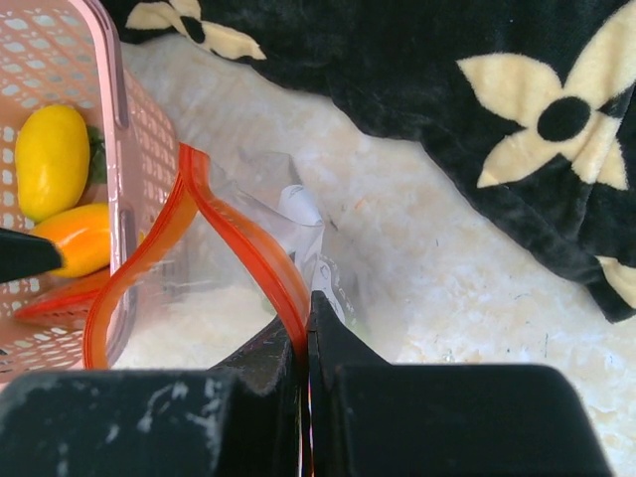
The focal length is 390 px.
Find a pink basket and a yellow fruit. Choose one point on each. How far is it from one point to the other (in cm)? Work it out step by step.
Pink basket: at (61, 57), depth ~ 34.7 cm
Yellow fruit: at (52, 144), depth ~ 38.1 cm
Difference in the image plane ~ 7.7 cm
Depth difference = 38.1 - 34.7 = 3.4 cm
Distance = sqrt(difference in the image plane**2 + depth difference**2) = sqrt(7.7**2 + 3.4**2) = 8.4 cm
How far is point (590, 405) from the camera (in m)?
0.391
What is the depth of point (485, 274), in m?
0.406
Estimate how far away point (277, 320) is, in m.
0.107
